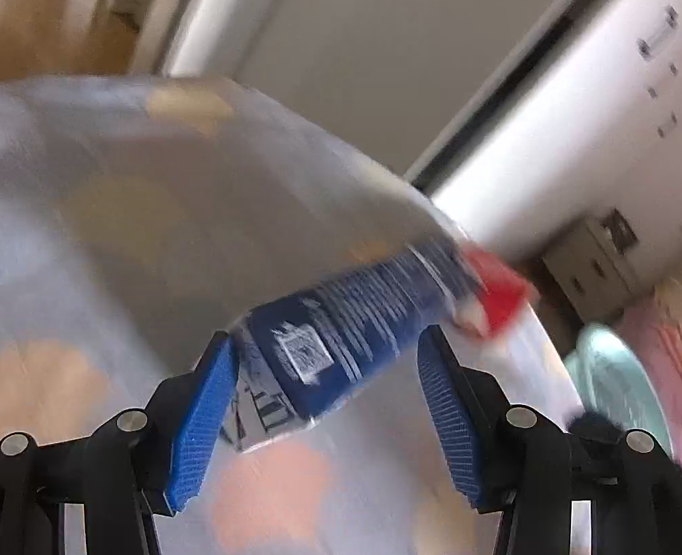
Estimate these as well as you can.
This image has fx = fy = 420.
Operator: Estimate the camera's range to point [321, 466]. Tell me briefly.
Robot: I'd say 6.6 in.
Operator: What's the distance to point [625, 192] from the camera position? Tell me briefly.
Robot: That's 76.0 in.
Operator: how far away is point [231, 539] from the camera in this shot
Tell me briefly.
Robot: The depth is 5.1 in.
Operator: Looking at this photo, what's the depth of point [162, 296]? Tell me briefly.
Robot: Estimated at 6.6 in.
